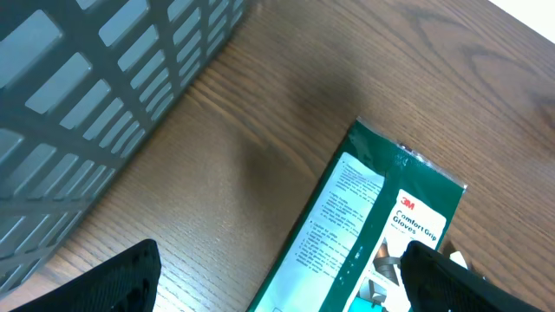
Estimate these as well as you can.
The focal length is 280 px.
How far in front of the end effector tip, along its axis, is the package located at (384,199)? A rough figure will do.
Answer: approximately 16 cm
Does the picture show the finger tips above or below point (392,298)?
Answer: above
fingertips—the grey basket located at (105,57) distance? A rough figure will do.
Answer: approximately 11 cm
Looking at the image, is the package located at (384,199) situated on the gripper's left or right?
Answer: right
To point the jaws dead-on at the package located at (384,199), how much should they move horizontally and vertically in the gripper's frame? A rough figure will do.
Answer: right 11 cm; down 9 cm
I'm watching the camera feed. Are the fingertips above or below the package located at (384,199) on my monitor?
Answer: below
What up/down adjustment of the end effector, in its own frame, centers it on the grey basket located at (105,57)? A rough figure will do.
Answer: up 6 cm
